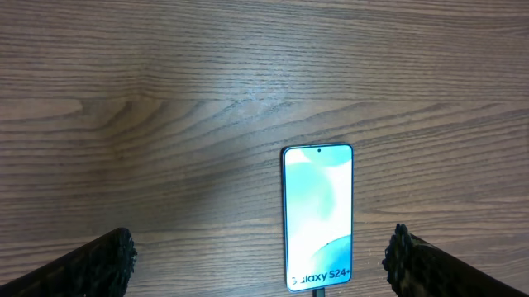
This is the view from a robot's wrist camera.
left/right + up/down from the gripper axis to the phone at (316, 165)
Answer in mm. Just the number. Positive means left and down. -52, 62
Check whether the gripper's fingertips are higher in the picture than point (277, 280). yes
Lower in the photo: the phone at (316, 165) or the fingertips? the fingertips
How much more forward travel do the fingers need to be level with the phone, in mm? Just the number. 165
